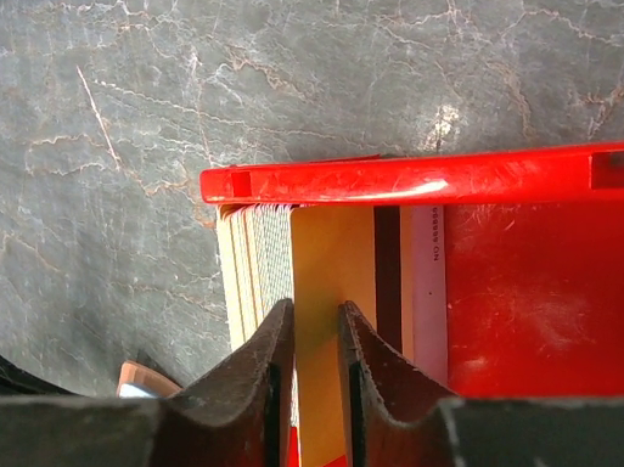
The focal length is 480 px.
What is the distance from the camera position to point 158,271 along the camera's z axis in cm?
28.9

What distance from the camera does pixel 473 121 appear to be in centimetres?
17.2

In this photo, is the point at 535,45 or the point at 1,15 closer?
the point at 535,45

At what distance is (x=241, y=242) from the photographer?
5.92 inches

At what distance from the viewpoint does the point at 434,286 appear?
0.590 feet

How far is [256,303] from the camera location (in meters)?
0.154

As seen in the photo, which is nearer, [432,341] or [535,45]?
[535,45]

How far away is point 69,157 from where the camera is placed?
1.049 feet

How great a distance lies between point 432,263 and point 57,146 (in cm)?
27.1

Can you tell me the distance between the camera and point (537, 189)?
0.089m

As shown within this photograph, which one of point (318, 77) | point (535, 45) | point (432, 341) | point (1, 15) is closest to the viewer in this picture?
point (535, 45)

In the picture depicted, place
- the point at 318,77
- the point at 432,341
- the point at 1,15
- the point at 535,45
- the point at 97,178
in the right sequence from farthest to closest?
the point at 1,15, the point at 97,178, the point at 318,77, the point at 432,341, the point at 535,45

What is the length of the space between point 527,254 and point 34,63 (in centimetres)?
32.7

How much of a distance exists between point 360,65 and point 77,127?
8.07 inches

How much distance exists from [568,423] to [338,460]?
0.485 ft

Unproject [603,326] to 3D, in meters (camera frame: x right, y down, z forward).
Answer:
(0.098, 0.031, 0.156)

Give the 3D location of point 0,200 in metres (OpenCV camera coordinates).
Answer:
(-0.250, -0.027, 0.386)

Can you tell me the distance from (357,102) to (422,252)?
0.225 ft

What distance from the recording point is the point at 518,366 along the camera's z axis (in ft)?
0.571

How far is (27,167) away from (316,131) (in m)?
0.255

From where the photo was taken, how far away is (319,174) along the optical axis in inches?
4.79

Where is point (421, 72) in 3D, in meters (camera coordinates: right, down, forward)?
(0.041, -0.060, 0.180)
